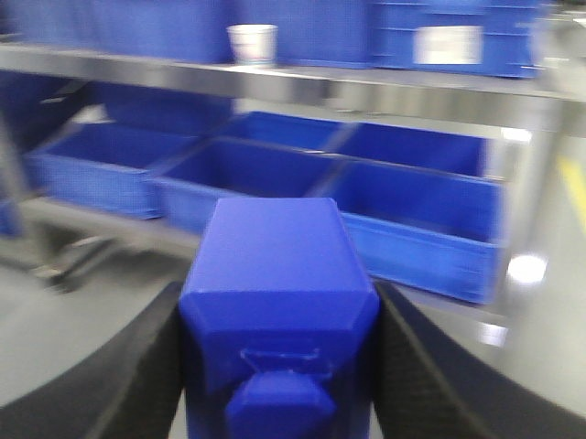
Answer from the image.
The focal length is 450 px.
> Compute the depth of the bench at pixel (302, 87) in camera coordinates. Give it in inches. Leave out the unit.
35.7
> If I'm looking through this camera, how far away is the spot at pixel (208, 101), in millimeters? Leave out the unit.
1494
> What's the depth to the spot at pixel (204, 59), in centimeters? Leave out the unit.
100.5
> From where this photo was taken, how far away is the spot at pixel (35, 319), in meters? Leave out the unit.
1.599
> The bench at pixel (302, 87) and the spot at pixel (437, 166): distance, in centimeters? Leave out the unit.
74.1
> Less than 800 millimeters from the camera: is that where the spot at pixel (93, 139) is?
no
